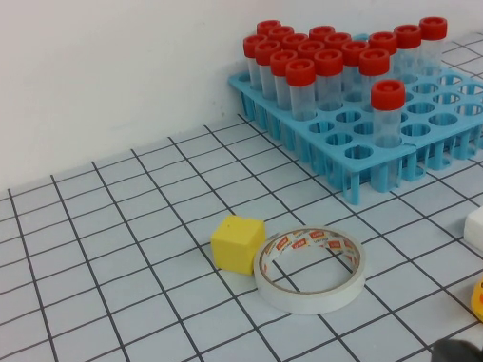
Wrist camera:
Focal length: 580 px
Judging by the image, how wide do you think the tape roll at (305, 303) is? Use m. about 0.088m
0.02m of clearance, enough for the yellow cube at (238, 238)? no
